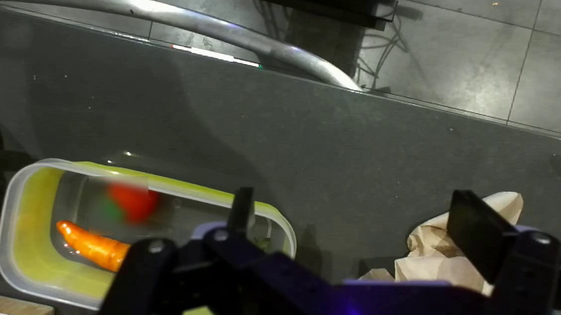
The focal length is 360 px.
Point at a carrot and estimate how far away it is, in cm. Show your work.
Location: (100, 248)
Opposite edges: (84, 257), (93, 234)
Span in pixels = √((93 − 84)² + (257 − 234)²) = 25 px
True span ≈ 2.2 cm
Distance from the camera = focal length × true span / span in pixels = 360 × 2.2 / 25 = 31.7 cm
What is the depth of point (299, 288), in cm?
8.5
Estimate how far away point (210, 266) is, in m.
0.109
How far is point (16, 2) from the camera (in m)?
0.391
